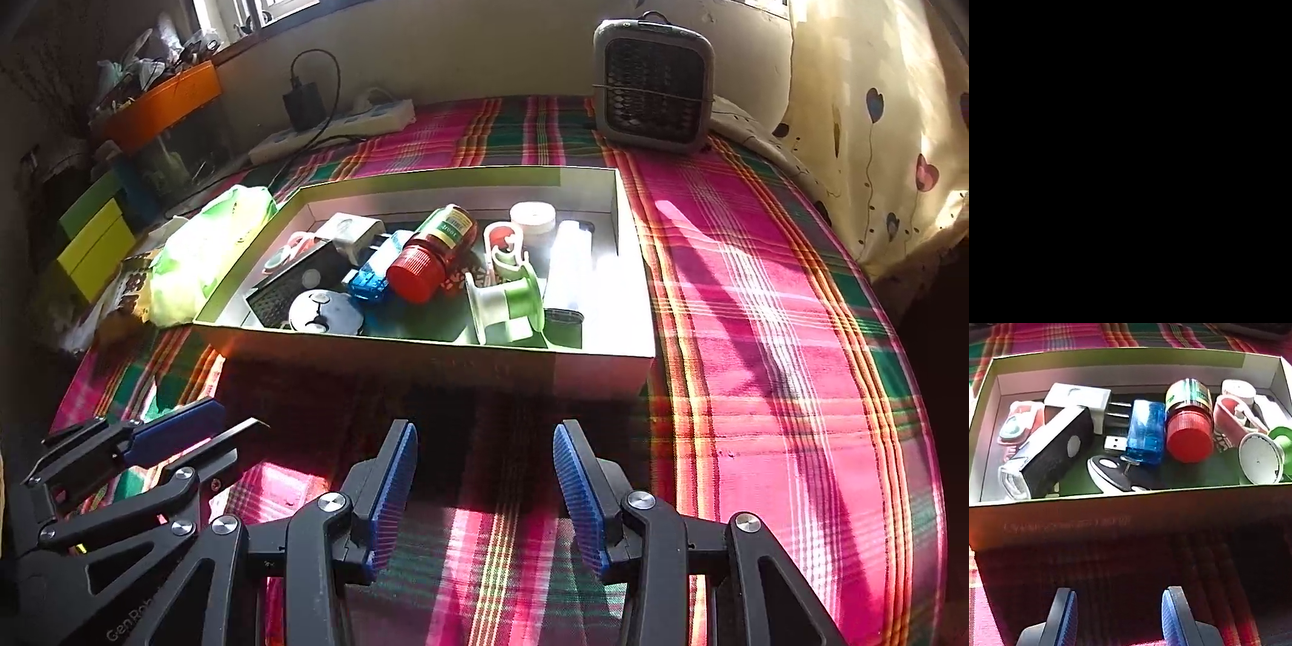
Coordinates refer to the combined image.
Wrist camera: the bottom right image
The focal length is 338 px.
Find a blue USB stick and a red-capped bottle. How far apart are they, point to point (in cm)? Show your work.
Blue USB stick: pixel (1146, 431), depth ~ 19.9 cm
Red-capped bottle: pixel (1190, 420), depth ~ 18.6 cm
Offset across the image ~ 2.5 cm
Depth offset = 19.9 - 18.6 = 1.3 cm
Total distance = sqrt(offset across the image**2 + depth offset**2) = sqrt(2.5**2 + 1.3**2) = 2.8 cm
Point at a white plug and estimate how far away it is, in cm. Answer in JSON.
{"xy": [1077, 401], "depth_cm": 20.8}
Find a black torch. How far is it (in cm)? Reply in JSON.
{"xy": [1053, 453], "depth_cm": 17.6}
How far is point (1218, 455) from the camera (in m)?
0.212
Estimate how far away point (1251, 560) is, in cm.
16.6
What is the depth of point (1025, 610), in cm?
14.5
